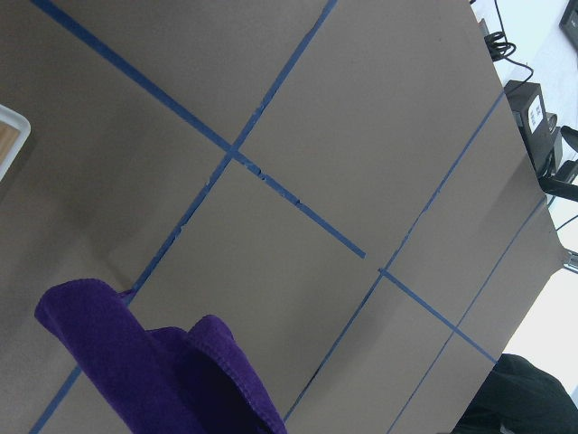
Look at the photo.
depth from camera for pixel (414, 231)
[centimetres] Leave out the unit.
76.1
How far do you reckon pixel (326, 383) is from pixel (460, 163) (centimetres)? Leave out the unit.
47.1
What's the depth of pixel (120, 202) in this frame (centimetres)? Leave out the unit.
42.2
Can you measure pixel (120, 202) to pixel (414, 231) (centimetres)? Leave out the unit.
52.4
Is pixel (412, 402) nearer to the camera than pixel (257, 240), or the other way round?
pixel (257, 240)
